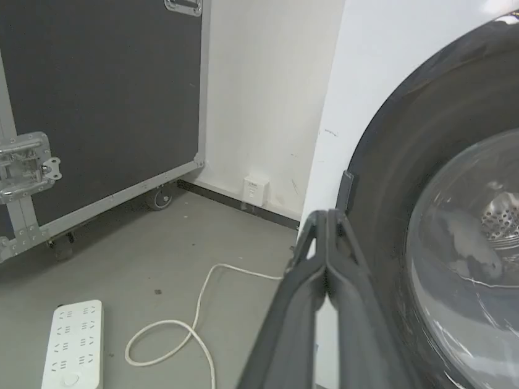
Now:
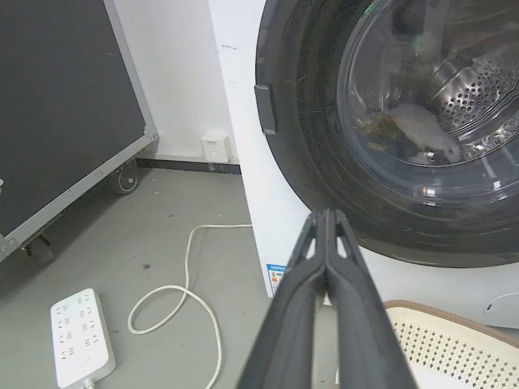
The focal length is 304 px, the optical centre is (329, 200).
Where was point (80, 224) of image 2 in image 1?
[105, 228]
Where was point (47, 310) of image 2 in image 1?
[51, 312]
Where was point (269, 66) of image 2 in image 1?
[363, 162]
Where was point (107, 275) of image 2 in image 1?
[118, 291]
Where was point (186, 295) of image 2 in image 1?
[191, 336]
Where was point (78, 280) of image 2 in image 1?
[88, 287]
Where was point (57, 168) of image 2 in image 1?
[110, 174]
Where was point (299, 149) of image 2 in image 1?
[365, 238]
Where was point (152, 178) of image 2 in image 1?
[184, 201]
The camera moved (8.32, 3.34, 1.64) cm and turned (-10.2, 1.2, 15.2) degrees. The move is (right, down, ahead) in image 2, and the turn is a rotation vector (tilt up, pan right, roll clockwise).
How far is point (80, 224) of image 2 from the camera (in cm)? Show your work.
Match in image 1: (105, 228)
Lens distortion: too large to triangulate
Depth ≈ 96.6 cm
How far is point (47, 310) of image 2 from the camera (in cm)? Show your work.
Match in image 1: (51, 312)
Lens distortion: too large to triangulate
Depth ≈ 69.4 cm
